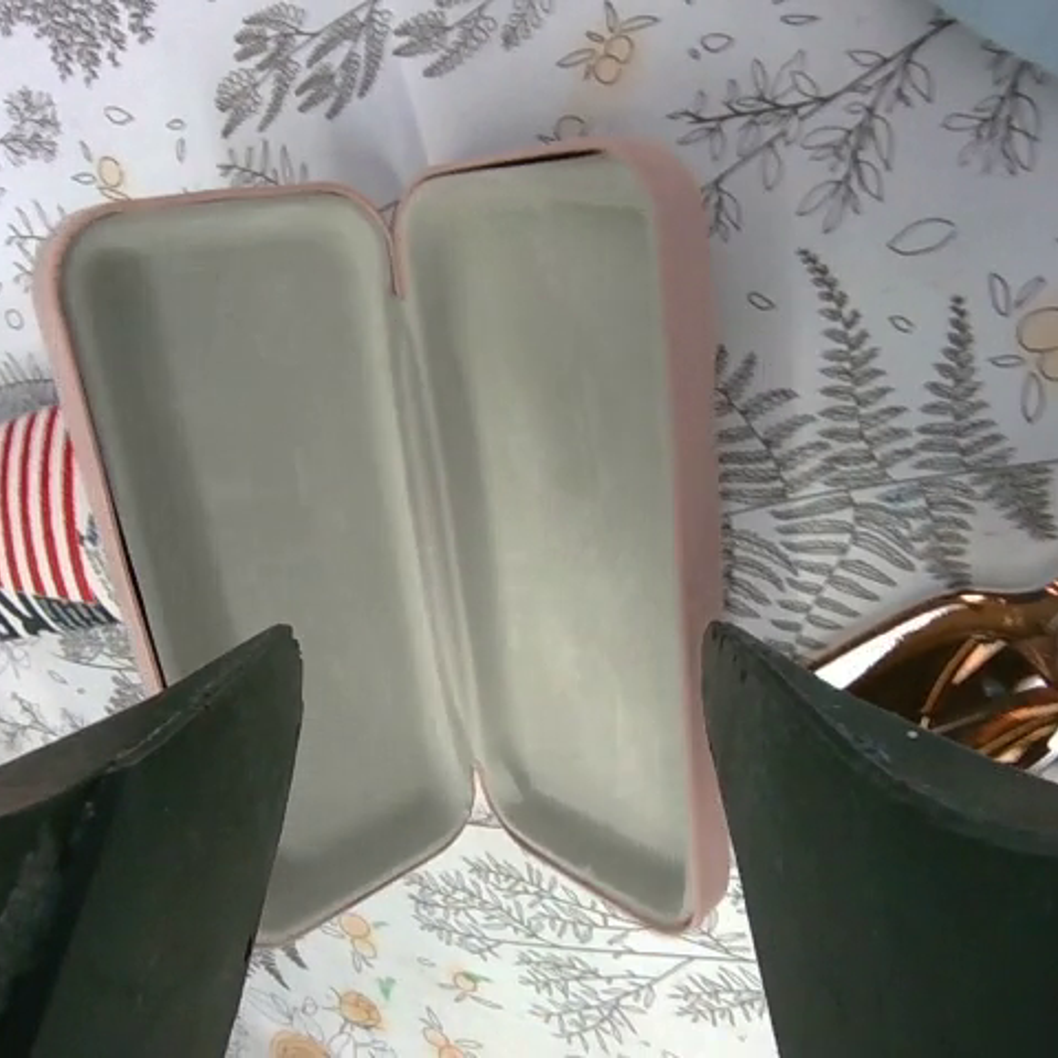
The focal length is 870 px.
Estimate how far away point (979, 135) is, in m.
0.142
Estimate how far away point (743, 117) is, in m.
0.155
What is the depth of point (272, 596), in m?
0.181
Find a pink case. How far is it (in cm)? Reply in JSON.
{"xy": [422, 446], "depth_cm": 19.8}
